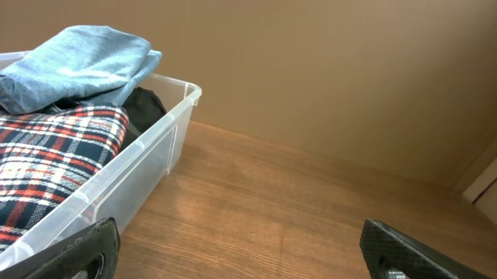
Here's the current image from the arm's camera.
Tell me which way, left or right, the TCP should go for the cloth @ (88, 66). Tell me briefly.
It's left for the cloth @ (88, 66).

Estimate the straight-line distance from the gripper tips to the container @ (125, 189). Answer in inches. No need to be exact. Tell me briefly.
Distance is 8 inches.

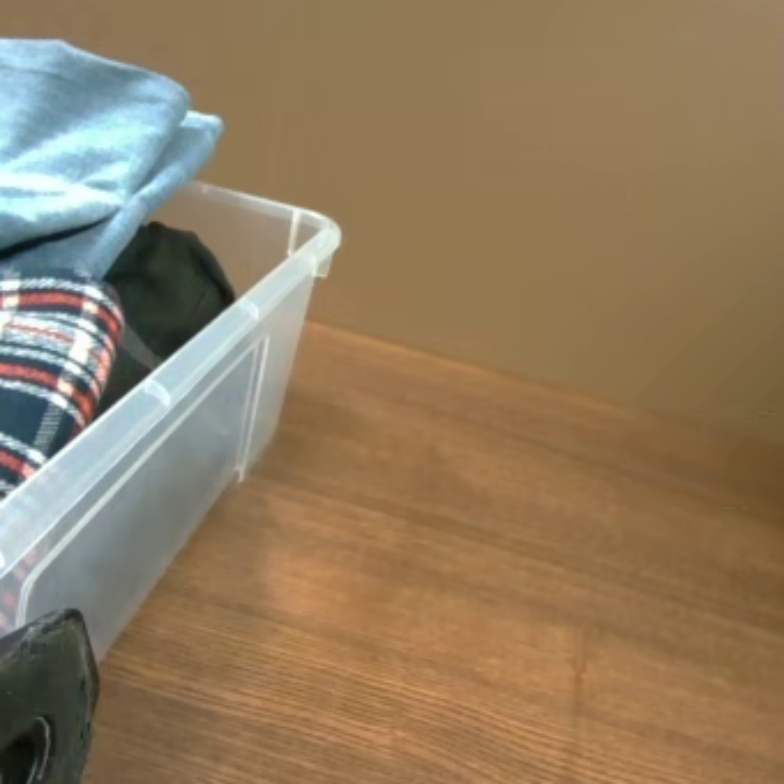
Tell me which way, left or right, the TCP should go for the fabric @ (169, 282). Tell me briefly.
It's left for the fabric @ (169, 282).

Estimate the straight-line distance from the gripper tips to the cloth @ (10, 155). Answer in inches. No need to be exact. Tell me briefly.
Distance is 16 inches.

